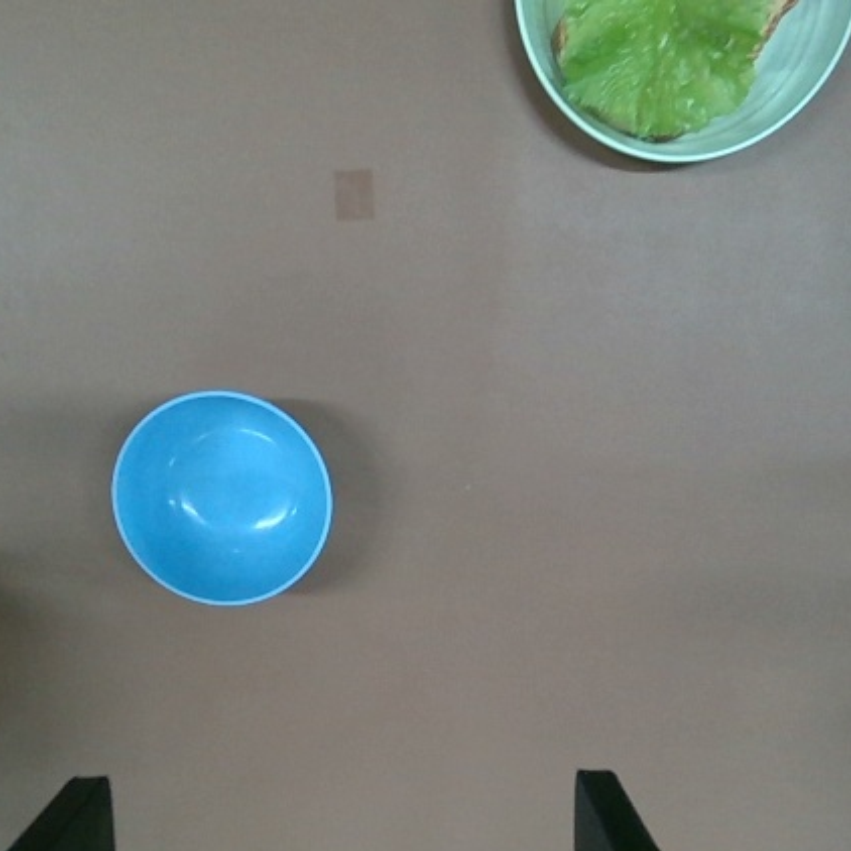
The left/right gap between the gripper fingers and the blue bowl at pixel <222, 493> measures 10.8 cm left.
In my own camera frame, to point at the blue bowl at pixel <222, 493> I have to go up.
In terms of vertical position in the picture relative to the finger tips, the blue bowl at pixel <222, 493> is further up.
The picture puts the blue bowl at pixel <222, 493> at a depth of 52.5 cm.
